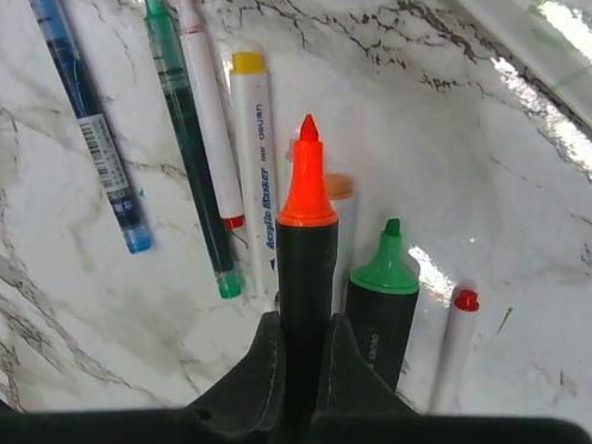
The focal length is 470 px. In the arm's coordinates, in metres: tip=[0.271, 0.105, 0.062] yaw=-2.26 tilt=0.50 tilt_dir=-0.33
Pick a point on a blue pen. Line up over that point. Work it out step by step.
Blue pen: at (122, 207)
Where the gripper would land: (337, 267)
Offset right in the picture ≈ -0.089 m
Offset up in the picture ≈ 0.023 m
Picture right, in the arm's axes = (cos(yaw), sin(yaw)) = (cos(-2.26), sin(-2.26)) = (-0.636, -0.772)
Picture up, in the arm's axes = (-sin(yaw), cos(yaw)) = (0.772, -0.636)
Move = offset right × picture right + offset up × picture up = -0.089 × (-0.636, -0.772) + 0.023 × (0.772, -0.636) = (0.074, 0.054) m
New position = tip + move = (0.271, 0.105) + (0.074, 0.054) = (0.345, 0.159) m
Distance to move = √(0.074² + 0.054²) = 0.092 m
Lined up before moving (within 0.02 m)? 0.092 ≥ 0.02, so no
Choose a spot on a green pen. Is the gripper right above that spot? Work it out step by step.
Green pen: at (164, 42)
Where the gripper would land: (337, 267)
Offset right in the picture ≈ -0.059 m
Offset up in the picture ≈ 0.085 m
Picture right, in the arm's axes = (cos(yaw), sin(yaw)) = (cos(-2.26), sin(-2.26)) = (-0.636, -0.772)
Picture up, in the arm's axes = (-sin(yaw), cos(yaw)) = (0.772, -0.636)
Move = offset right × picture right + offset up × picture up = -0.059 × (-0.636, -0.772) + 0.085 × (0.772, -0.636) = (0.103, -0.009) m
New position = tip + move = (0.271, 0.105) + (0.103, -0.009) = (0.374, 0.096) m
Distance to move = √(0.103² + (-0.009)²) = 0.103 m
Lined up (within 0.02 m)? 0.103 ≥ 0.02, so no
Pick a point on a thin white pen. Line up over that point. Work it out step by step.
Thin white pen: at (193, 38)
Where the gripper would land: (337, 267)
Offset right in the picture ≈ -0.049 m
Offset up in the picture ≈ 0.086 m
Picture right, in the arm's axes = (cos(yaw), sin(yaw)) = (cos(-2.26), sin(-2.26)) = (-0.636, -0.772)
Picture up, in the arm's axes = (-sin(yaw), cos(yaw)) = (0.772, -0.636)
Move = offset right × picture right + offset up × picture up = -0.049 × (-0.636, -0.772) + 0.086 × (0.772, -0.636) = (0.098, -0.017) m
New position = tip + move = (0.271, 0.105) + (0.098, -0.017) = (0.369, 0.088) m
Distance to move = √(0.098² + (-0.017)²) = 0.099 m
Lined up before moving (within 0.02 m)? 0.099 ≥ 0.02, so no
